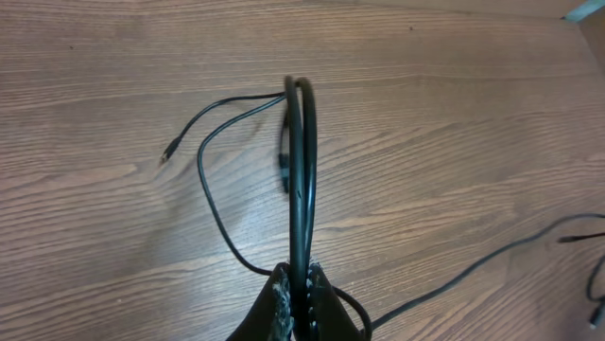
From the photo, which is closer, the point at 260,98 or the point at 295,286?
the point at 295,286

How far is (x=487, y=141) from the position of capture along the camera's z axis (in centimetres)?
58.2

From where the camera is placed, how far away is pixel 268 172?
16.25 inches

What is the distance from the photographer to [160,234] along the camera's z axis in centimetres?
34.6

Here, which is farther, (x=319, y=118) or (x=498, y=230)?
(x=498, y=230)

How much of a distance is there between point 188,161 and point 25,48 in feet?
0.735

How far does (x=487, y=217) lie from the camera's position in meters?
0.526

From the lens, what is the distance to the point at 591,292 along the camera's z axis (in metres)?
0.561

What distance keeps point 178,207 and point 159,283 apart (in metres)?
0.085

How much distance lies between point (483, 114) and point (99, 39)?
654 mm

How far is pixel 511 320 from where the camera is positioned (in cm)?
48.2

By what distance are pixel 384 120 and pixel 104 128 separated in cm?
39.9

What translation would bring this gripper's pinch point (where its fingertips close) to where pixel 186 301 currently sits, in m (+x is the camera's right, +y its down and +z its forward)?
(-0.128, 0.110, 0.241)

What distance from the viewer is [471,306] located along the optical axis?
463 mm

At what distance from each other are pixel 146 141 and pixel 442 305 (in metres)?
0.463

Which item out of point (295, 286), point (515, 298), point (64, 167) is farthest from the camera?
point (515, 298)

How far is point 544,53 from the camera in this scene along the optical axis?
74.9cm

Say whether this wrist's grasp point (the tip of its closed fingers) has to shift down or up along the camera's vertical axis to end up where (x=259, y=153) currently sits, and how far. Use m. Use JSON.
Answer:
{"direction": "up", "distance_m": 0.057}

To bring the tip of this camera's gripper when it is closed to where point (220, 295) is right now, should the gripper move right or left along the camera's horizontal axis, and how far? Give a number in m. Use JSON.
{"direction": "left", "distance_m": 0.094}

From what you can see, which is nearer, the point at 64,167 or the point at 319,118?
the point at 64,167

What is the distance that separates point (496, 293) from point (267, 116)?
0.455 metres

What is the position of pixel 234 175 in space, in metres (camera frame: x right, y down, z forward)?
(-0.088, 0.006, 0.396)

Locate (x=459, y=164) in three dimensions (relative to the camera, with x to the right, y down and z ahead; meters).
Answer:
(0.276, -0.012, 0.540)

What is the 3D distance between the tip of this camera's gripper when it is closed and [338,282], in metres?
0.331

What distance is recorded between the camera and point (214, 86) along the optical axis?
422mm

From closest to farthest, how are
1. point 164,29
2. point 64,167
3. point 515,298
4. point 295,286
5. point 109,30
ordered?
point 295,286 < point 64,167 < point 109,30 < point 164,29 < point 515,298

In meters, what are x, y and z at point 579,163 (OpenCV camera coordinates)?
(0.604, -0.016, 0.666)
